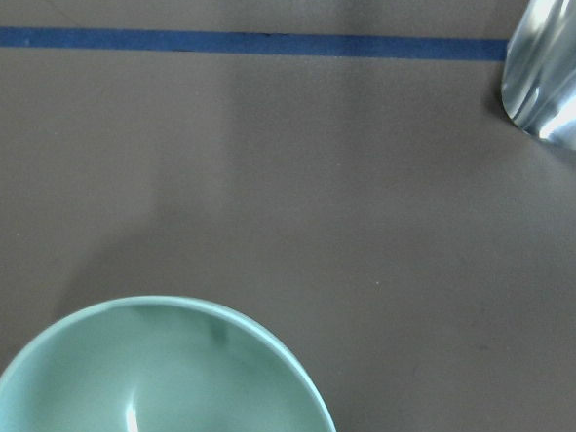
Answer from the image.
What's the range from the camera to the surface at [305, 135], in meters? Roughly 0.212 m.
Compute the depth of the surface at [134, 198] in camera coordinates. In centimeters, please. Roughly 21.8 cm.
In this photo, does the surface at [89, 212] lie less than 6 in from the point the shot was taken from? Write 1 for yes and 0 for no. 0
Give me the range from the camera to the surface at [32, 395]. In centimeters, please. Roughly 18.4 cm.
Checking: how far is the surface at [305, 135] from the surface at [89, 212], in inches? Roughly 4.4 in.
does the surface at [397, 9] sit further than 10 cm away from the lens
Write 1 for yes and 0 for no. 1
